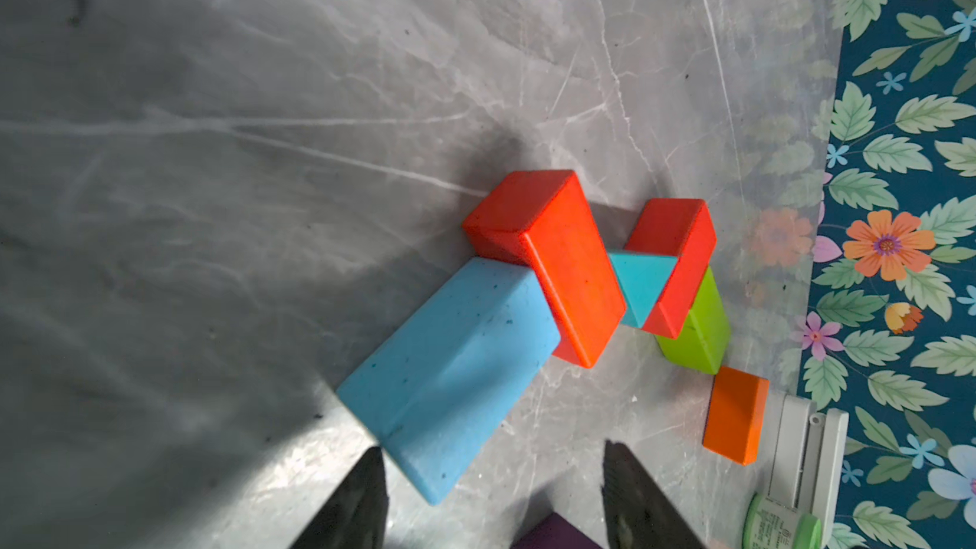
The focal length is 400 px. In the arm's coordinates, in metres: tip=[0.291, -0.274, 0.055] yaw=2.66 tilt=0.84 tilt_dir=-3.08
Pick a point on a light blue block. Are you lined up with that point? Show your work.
Light blue block: pixel (434, 390)
Where the gripper would land, going straight down: (473, 438)
Error right in the image ≈ -0.011 m
Error up in the image ≈ 0.015 m
Image right, in the arm's axes = (cos(yaw), sin(yaw)) = (cos(2.66), sin(2.66)) = (-0.886, 0.463)
Image up, in the arm's axes = (-sin(yaw), cos(yaw)) = (-0.463, -0.886)
Move = error right × image right + error up × image up = -0.011 × (-0.886, 0.463) + 0.015 × (-0.463, -0.886) = (0.003, -0.018) m
New position = tip + move = (0.291, -0.274) + (0.003, -0.018) = (0.294, -0.292) m
Distance to move = √(0.003² + (-0.018)²) = 0.018 m
Lined up (within 0.02 m)? 0.018 < 0.02, so yes
